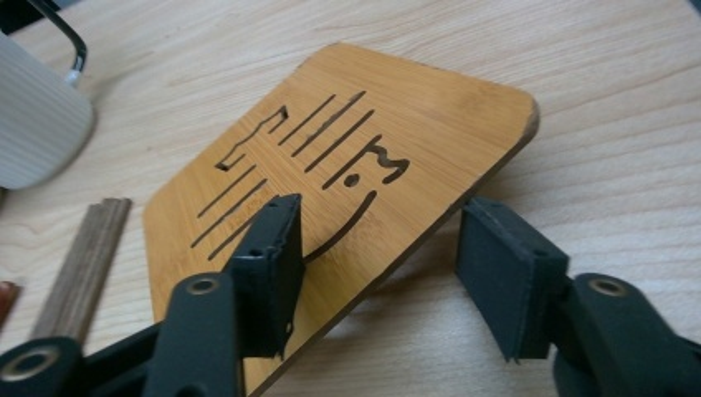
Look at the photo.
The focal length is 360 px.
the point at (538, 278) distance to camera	66 mm.
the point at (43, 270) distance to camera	204 mm.
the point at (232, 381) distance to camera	46 mm.
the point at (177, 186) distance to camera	181 mm.
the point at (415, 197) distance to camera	90 mm.
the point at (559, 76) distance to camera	141 mm.
